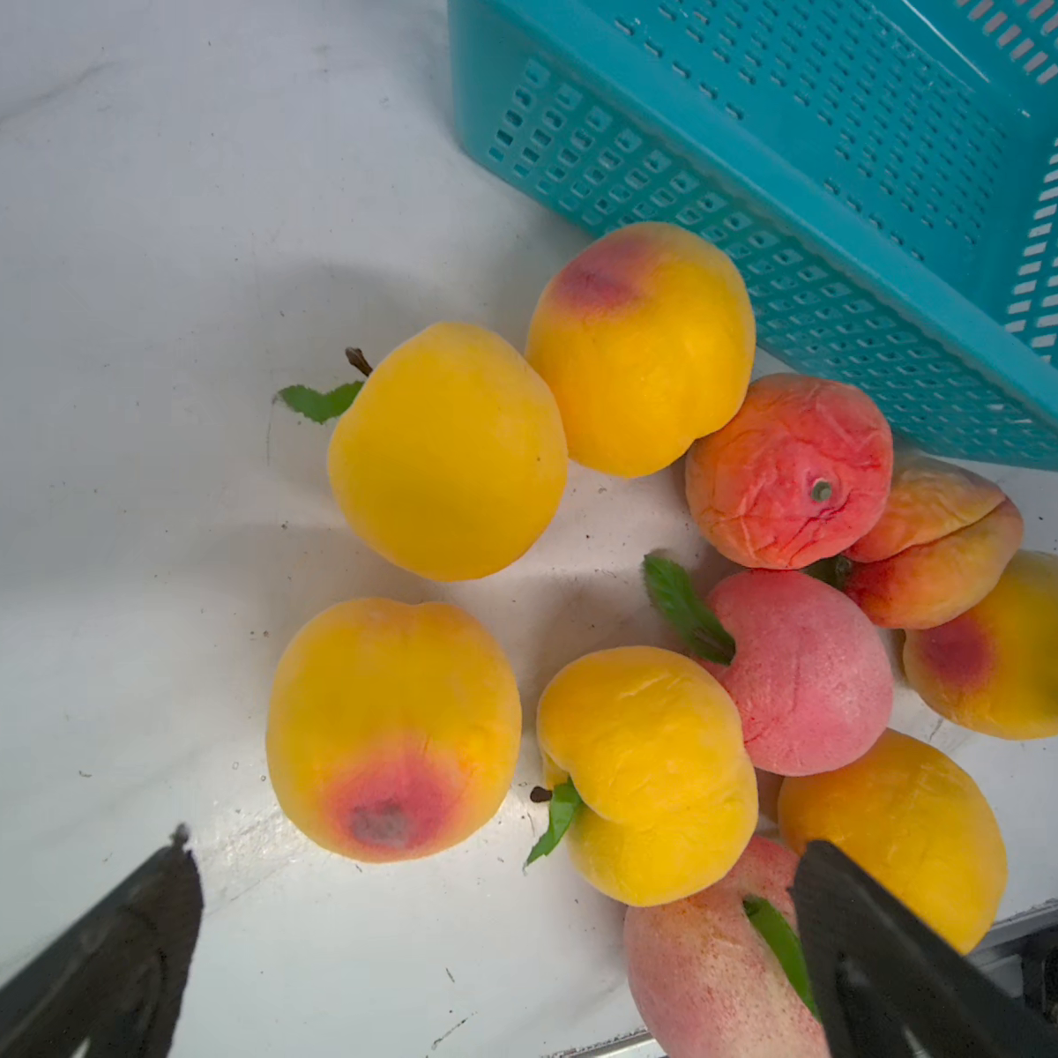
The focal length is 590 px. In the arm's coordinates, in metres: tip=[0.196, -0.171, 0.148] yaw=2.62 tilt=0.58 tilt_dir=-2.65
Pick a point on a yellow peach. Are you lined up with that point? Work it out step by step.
Yellow peach: pixel (392, 721)
Going straight down, the gripper lands at: (398, 741)
Gap right in the picture ≈ -0.002 m
Gap up in the picture ≈ 0.005 m
Picture right, in the arm's axes = (cos(yaw), sin(yaw)) = (cos(2.62), sin(2.62)) = (-0.867, 0.498)
Picture up, in the arm's axes = (-sin(yaw), cos(yaw)) = (-0.498, -0.867)
Move = gap right · picture right + gap up · picture up = -0.002 · (-0.867, 0.498) + 0.005 · (-0.498, -0.867) = (-0.001, -0.005) m
Target = tip + move = (0.196, -0.171) + (-0.001, -0.005) = (0.195, -0.176) m
Distance to move = √((-0.001)² + (-0.005)²) = 0.005 m
Lined up (within 0.02 m)? 0.005 < 0.02, so yes
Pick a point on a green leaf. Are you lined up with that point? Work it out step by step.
Green leaf: pixel (697, 626)
Going straight down, the gripper lands at: (398, 741)
Gap right in the picture ≈ 0.130 m
Gap up in the picture ≈ 0.016 m
Picture right, in the arm's axes = (cos(yaw), sin(yaw)) = (cos(2.62), sin(2.62)) = (-0.867, 0.498)
Picture up, in the arm's axes = (-sin(yaw), cos(yaw)) = (-0.498, -0.867)
Move = gap right · picture right + gap up · picture up = 0.130 · (-0.867, 0.498) + 0.016 · (-0.498, -0.867) = (-0.121, 0.051) m
Target = tip + move = (0.196, -0.171) + (-0.121, 0.051) = (0.075, -0.120) m
Distance to move = √((-0.121)² + 0.051²) = 0.131 m
Lined up (within 0.02 m)? 0.131 ≥ 0.02, so no
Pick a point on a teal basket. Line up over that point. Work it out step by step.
Teal basket: pixel (992, 200)
Going straight down, the gripper lands at: (398, 741)
Gap right in the picture ≈ 0.325 m
Gap up in the picture ≈ 0.215 m
Picture right, in the arm's axes = (cos(yaw), sin(yaw)) = (cos(2.62), sin(2.62)) = (-0.867, 0.498)
Picture up, in the arm's axes = (-sin(yaw), cos(yaw)) = (-0.498, -0.867)
Move = gap right · picture right + gap up · picture up = 0.325 · (-0.867, 0.498) + 0.215 · (-0.498, -0.867) = (-0.389, -0.025) m
Target = tip + move = (0.196, -0.171) + (-0.389, -0.025) = (-0.193, -0.196) m
Distance to move = √((-0.389)² + (-0.025)²) = 0.390 m
Already lined up (within 0.02 m)? 0.390 ≥ 0.02, so no
